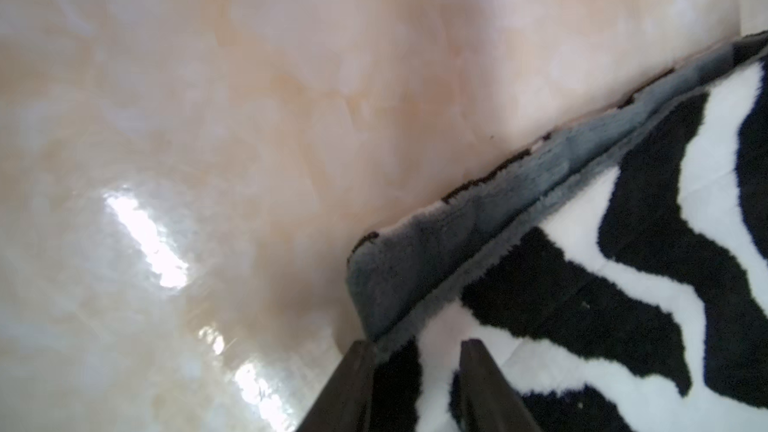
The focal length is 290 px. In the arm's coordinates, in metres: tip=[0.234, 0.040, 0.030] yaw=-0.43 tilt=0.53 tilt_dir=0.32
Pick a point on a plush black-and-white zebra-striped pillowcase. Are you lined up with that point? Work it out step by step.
Plush black-and-white zebra-striped pillowcase: at (639, 314)
Where the gripper would land: (405, 345)
Gap right in the image ≈ 0.126 m
Gap up in the image ≈ -0.014 m, ignoring height (the point only appears above the landing spot because of the viewpoint)
Image right, in the arm's axes = (cos(yaw), sin(yaw)) = (cos(-0.43), sin(-0.43)) = (0.909, -0.417)
Image up, in the arm's axes = (-sin(yaw), cos(yaw)) = (0.417, 0.909)
Move = gap right × image right + gap up × image up = 0.126 × (0.909, -0.417) + (-0.014) × (0.417, 0.909) = (0.109, -0.065) m
Goal = tip + move = (0.234, 0.040) + (0.109, -0.065) = (0.343, -0.025) m
Distance to move = √(0.109² + (-0.065)²) = 0.127 m
Lined up (within 0.02 m)? 0.127 ≥ 0.02, so no
